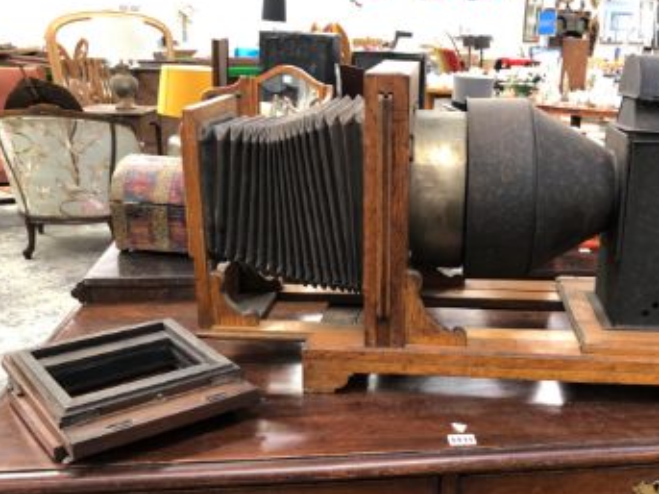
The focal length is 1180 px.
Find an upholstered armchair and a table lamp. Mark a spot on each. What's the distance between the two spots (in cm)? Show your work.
Upholstered armchair: pixel (60, 164), depth ≈ 476.7 cm
Table lamp: pixel (181, 91), depth ≈ 421.8 cm
Difference across the image ≈ 63.4 cm
Depth difference = 476.7 - 421.8 = 54.9 cm
Straight-line distance = √(difference across the image² + depth difference²) = √(63.4² + 54.9²) = 83.9 cm
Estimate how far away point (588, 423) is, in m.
1.923
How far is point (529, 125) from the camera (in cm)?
194.4
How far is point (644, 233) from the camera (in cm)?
194.8
